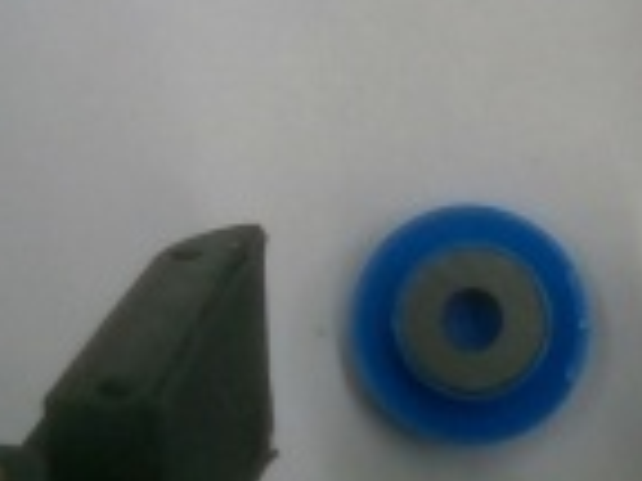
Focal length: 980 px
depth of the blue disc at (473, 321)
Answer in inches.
5 in
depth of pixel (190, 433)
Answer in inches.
3 in
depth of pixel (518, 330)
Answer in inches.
5 in
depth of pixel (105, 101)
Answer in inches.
5 in
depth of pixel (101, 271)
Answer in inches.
5 in
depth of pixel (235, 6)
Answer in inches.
5 in
